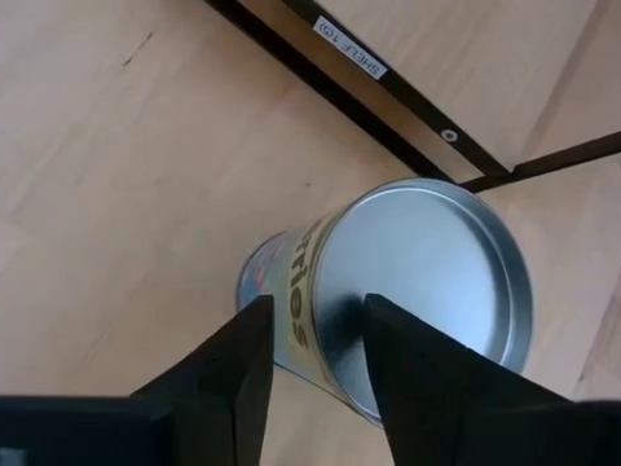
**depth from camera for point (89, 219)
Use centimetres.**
16.9

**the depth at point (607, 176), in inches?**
11.2

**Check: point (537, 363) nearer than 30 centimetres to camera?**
Yes.

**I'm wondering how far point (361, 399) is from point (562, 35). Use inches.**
8.3

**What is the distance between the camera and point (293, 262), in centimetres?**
11.2

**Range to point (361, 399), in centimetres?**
9.8

